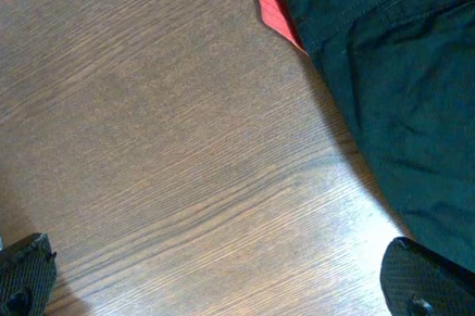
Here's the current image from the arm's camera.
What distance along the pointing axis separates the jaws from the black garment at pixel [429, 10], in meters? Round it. The along-axis distance from the fingertips to the black garment at pixel [429, 10] works out to 0.20 meters.
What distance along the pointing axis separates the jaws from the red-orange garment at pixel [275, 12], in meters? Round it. The along-axis distance from the fingertips to the red-orange garment at pixel [275, 12] works out to 0.23 meters.
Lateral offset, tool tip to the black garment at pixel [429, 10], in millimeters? The left/right gap between the gripper fingers and the black garment at pixel [429, 10] measures 155 millimeters right.
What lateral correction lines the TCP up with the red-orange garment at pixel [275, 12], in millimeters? The left/right gap between the gripper fingers and the red-orange garment at pixel [275, 12] measures 47 millimeters right.
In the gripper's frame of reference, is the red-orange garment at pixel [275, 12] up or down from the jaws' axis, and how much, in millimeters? The up/down move of the end effector in its own frame that lines it up with the red-orange garment at pixel [275, 12] is 34 millimeters up.
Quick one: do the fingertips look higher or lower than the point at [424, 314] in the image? In the image, the fingertips appear higher than the point at [424, 314].
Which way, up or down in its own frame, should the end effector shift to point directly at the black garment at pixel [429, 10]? To aim directly at the black garment at pixel [429, 10], the end effector must shift, in its own frame, up.
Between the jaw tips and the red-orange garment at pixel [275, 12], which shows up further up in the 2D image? The red-orange garment at pixel [275, 12] is further up in the 2D image.
